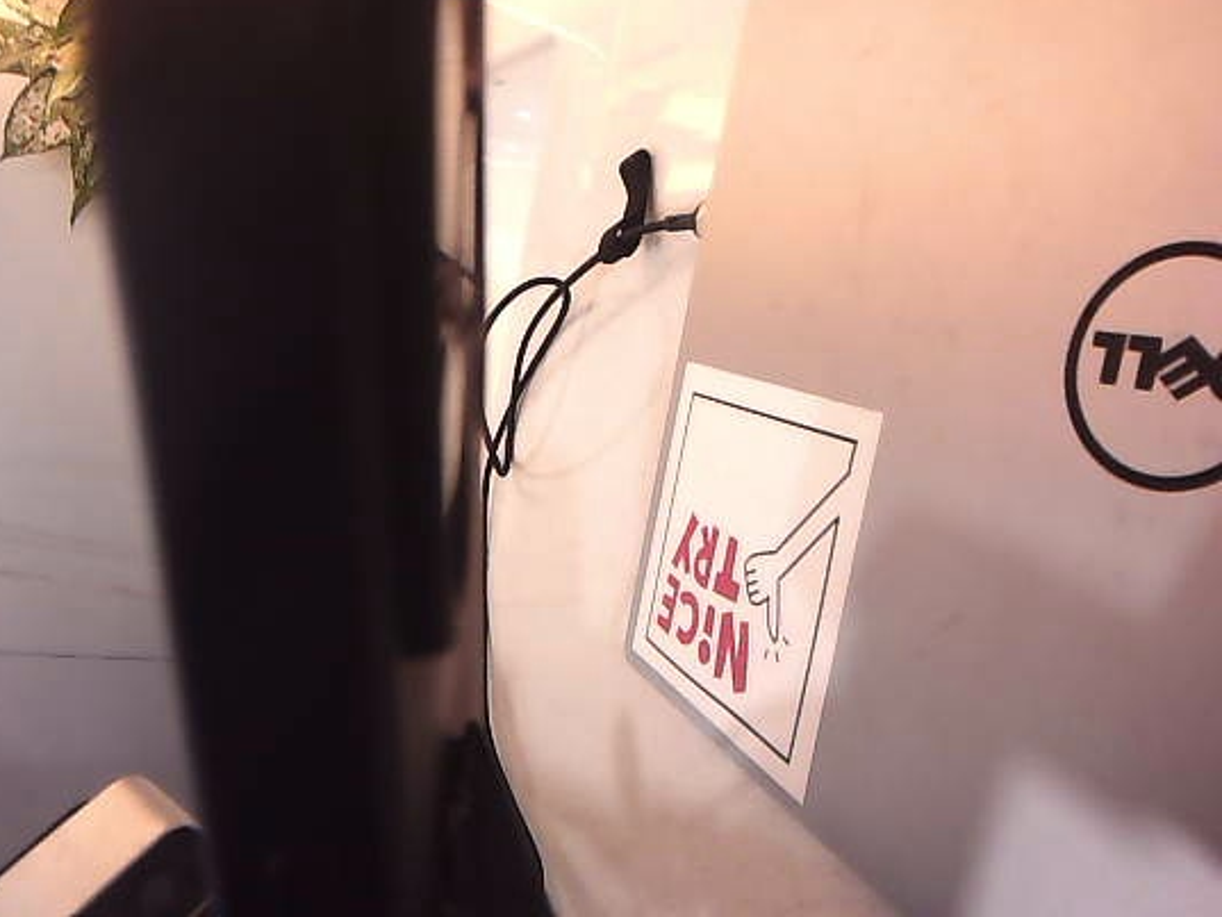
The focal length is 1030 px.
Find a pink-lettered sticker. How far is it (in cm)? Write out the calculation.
Position in the image: (747, 567)
Endpoints: (713, 726), (783, 387)
Size in pixels = sqrt((783 - 713)^2 + (726 - 387)^2) = 346 px
True size: about 9.1 cm
Depth = focal length * true size / size in pixels = 1030 * 9.1 / 346 = 27.1 cm
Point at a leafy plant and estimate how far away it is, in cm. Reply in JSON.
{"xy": [48, 76], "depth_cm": 100.6}
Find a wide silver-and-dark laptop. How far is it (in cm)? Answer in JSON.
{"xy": [975, 164], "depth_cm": 21.1}
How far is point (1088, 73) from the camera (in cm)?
18.7
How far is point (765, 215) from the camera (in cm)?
28.2
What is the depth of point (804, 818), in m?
0.233
